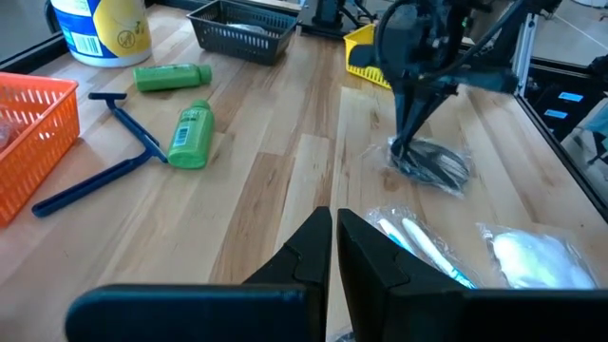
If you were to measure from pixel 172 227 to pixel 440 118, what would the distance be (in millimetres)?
396

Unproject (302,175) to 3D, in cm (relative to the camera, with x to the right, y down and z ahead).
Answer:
(-0.4, 0.2, 33.2)

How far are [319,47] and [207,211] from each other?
1.429ft

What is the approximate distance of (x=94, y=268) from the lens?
0.23 meters

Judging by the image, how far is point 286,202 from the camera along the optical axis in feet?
0.99

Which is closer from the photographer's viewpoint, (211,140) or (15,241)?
(15,241)

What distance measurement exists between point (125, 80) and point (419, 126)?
1.287 ft

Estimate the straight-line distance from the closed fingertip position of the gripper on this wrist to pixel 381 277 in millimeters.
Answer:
48

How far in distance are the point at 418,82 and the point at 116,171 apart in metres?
0.32

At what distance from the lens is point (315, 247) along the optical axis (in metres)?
0.07

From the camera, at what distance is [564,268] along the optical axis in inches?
10.31

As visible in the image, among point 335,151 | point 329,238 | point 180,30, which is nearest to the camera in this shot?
point 329,238

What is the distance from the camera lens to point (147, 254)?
0.795 feet

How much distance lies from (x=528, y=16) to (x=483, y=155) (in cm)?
35.4

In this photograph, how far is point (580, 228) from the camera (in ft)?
1.09

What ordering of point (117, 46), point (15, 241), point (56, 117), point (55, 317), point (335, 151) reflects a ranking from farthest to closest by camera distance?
point (117, 46) → point (335, 151) → point (56, 117) → point (15, 241) → point (55, 317)

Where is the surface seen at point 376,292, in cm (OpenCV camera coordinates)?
(1.5, 2.5, 6.5)

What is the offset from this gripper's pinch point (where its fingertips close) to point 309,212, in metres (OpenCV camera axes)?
(-0.007, 0.018, 0.187)

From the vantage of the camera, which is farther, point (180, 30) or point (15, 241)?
point (180, 30)

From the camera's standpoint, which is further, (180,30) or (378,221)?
(180,30)

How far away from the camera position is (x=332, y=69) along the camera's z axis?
20.84 inches

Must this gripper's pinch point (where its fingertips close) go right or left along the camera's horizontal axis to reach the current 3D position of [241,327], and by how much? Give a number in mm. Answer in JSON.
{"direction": "left", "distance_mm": 18}

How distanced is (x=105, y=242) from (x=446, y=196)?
1.089 feet

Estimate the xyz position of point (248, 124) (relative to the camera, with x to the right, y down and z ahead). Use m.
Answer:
(-0.072, -0.060, 0.383)

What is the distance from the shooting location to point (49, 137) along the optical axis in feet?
0.90

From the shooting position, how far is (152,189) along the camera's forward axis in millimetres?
290

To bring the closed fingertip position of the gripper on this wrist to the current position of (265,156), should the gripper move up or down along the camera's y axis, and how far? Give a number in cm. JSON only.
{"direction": "up", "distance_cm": 3.8}
